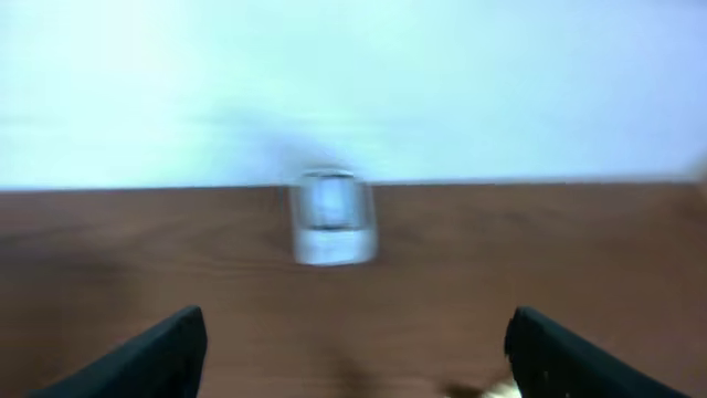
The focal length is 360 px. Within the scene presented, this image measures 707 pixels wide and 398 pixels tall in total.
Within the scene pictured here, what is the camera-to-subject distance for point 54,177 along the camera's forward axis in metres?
0.54

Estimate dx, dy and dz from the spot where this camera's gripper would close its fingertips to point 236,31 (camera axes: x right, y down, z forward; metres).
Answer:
(-0.130, -0.218, 0.295)

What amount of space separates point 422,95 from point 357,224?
202 millimetres

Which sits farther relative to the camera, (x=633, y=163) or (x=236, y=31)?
(x=633, y=163)

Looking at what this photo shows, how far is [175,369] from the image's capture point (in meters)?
0.08

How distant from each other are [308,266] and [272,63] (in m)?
0.29

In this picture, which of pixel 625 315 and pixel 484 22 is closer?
pixel 484 22

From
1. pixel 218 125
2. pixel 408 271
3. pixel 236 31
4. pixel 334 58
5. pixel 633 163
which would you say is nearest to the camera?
pixel 236 31

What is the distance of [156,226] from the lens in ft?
1.79

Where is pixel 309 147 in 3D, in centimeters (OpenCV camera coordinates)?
(-7.1, -8.0, 54.8)

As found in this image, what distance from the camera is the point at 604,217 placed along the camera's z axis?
0.68 metres

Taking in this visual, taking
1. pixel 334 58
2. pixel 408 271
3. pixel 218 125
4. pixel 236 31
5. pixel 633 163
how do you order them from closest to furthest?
pixel 236 31 → pixel 334 58 → pixel 218 125 → pixel 408 271 → pixel 633 163

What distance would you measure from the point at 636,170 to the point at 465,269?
44.1 centimetres

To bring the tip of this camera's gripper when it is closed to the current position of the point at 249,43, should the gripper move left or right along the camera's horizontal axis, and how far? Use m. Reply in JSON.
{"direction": "left", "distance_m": 0.120}

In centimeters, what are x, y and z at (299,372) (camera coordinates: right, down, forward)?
(-7.2, 22.0, 45.7)

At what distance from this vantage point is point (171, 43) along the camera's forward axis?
1.285 ft

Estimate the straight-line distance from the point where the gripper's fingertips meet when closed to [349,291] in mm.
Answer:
444

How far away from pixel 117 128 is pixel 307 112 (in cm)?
25.4

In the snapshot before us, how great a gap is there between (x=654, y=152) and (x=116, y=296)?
930mm

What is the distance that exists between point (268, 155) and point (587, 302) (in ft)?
1.81

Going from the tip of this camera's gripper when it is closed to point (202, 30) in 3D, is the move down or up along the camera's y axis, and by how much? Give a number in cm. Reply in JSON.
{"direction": "up", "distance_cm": 21.7}

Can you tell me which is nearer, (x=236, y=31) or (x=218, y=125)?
(x=236, y=31)

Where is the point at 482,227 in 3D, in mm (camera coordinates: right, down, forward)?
(220, 47, 625)

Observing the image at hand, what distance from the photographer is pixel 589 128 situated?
0.59m

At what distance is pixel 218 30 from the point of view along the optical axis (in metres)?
0.39

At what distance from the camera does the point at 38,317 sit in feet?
1.49

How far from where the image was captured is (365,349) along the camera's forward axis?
1.581 ft
